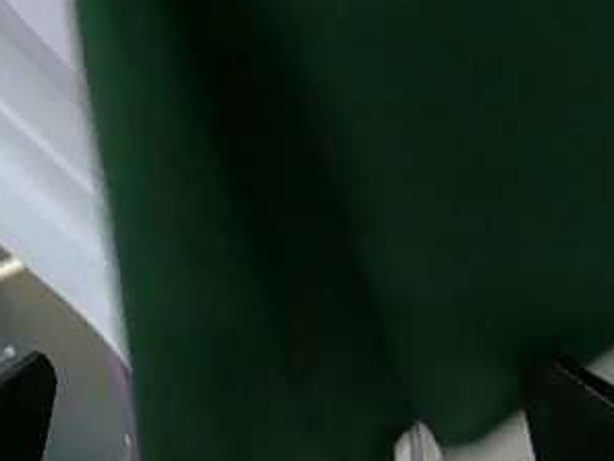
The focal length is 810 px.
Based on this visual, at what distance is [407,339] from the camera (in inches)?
5.92

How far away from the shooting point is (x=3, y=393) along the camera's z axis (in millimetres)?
127

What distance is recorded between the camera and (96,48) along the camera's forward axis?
0.092 metres

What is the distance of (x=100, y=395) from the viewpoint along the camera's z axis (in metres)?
0.490

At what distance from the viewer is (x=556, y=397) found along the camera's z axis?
13.5cm

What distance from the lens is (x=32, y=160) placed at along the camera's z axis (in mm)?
257

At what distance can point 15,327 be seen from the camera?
0.538 metres

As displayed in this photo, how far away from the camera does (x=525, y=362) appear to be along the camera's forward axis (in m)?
0.151

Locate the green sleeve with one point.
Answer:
[411,144]
